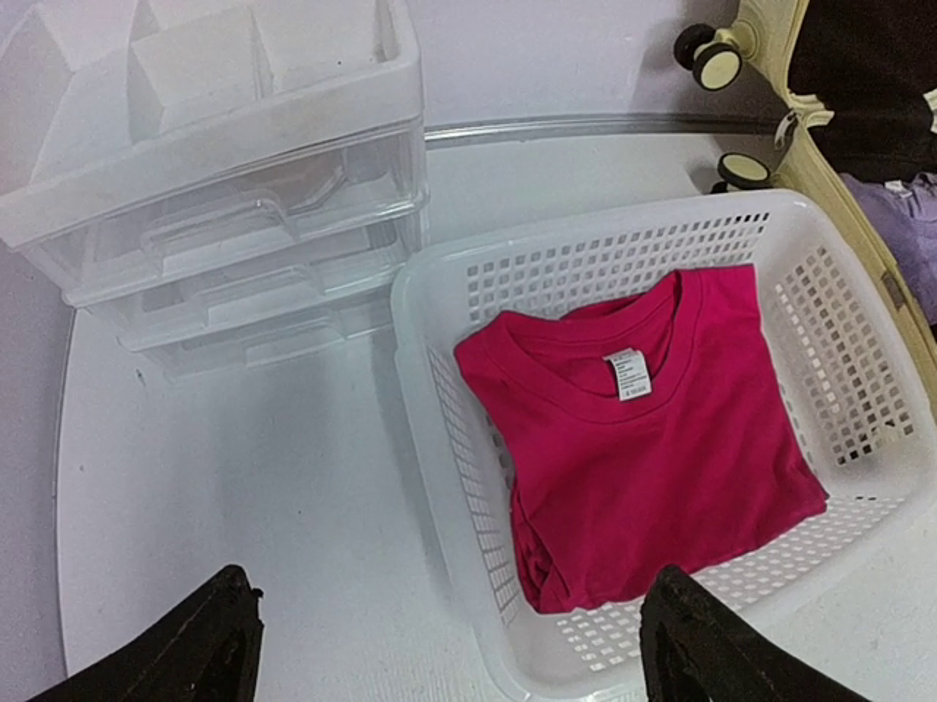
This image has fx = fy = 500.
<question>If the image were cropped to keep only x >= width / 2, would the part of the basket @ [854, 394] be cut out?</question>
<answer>no</answer>
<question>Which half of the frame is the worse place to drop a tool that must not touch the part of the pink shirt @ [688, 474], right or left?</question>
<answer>right</answer>
